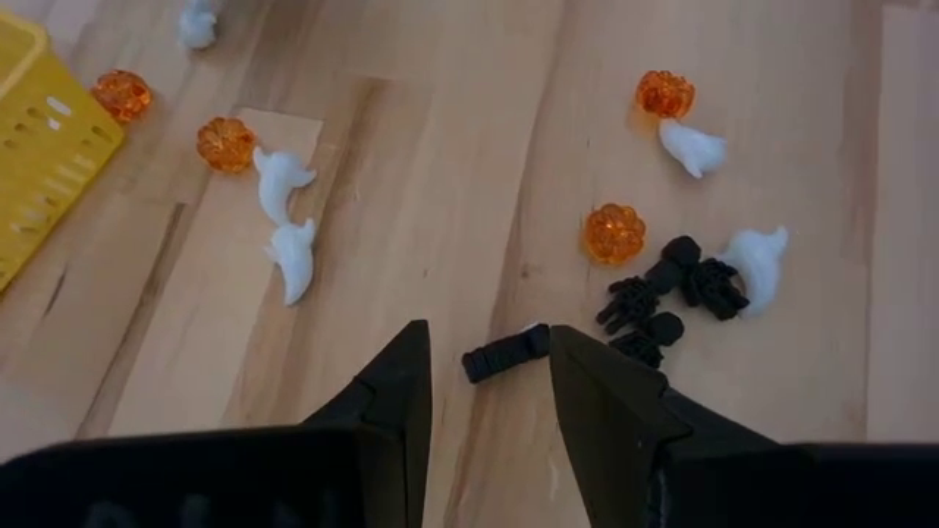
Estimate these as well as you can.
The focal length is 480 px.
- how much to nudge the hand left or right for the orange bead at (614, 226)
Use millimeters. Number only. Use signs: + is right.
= 43
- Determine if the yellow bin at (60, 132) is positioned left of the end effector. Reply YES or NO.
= YES.
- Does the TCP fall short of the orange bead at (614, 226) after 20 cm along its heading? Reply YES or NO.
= NO.
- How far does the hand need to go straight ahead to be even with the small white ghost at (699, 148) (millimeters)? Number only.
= 93
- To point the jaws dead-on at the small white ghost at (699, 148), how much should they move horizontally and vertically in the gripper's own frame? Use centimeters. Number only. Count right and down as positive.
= [7.8, -3.6]
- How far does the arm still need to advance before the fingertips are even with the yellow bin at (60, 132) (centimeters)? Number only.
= 9.6
